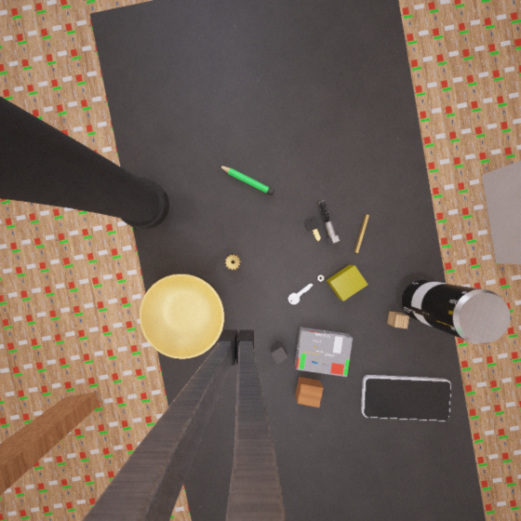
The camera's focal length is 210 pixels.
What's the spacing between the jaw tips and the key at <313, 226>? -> Around 28.5 cm
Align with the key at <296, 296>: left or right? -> Right
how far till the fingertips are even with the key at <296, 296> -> Around 23.7 cm
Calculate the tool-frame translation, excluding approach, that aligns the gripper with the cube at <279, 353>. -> 4.8 cm to the right, 11.8 cm down
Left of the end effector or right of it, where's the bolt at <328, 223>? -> Right
